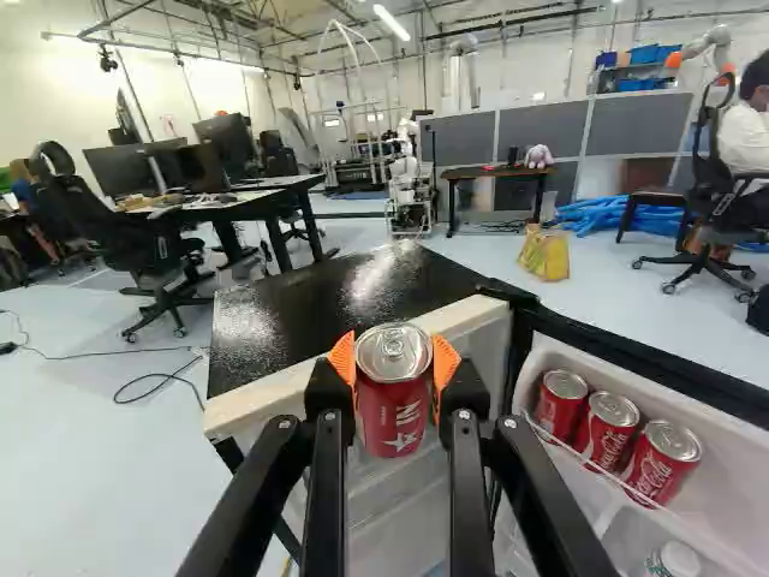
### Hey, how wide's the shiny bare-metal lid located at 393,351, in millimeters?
47 millimeters

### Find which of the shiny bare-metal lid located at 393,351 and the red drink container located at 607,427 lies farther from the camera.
the red drink container

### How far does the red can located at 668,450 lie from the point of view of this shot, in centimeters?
30.5 centimeters

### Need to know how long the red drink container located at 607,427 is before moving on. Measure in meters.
0.096 meters

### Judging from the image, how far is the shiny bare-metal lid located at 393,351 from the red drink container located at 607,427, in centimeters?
33.2 centimeters

